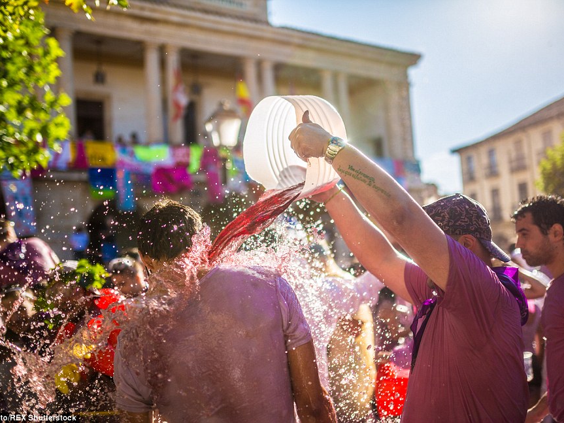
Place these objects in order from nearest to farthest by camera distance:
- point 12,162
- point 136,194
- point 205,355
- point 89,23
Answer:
point 205,355, point 136,194, point 12,162, point 89,23

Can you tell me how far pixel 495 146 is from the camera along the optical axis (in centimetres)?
3902

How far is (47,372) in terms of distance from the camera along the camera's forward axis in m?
2.24

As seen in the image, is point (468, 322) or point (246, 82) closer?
point (468, 322)

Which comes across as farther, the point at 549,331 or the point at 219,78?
the point at 219,78

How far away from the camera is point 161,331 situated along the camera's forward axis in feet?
5.22

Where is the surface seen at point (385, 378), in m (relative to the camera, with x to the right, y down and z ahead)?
(0.59, 0.95, 2.67)

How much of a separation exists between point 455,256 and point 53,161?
14723 millimetres

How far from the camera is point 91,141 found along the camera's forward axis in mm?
14919

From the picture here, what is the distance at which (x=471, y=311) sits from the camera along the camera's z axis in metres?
1.60

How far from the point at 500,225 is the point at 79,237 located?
40825mm

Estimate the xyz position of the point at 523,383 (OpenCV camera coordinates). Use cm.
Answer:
(90, 64, 174)

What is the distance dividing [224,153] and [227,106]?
2.70ft

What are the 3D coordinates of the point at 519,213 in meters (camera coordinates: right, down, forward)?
(1.47, 0.01, 2.92)

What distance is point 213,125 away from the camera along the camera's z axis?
262 inches

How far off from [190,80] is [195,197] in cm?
1849

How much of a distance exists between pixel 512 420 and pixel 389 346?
1172 millimetres

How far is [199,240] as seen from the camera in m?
1.72

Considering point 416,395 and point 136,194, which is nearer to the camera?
point 416,395

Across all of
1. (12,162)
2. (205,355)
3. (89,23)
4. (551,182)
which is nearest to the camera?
(205,355)

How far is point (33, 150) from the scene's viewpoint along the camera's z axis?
6434 mm

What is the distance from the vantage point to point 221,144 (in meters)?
6.59

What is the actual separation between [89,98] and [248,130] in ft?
57.3
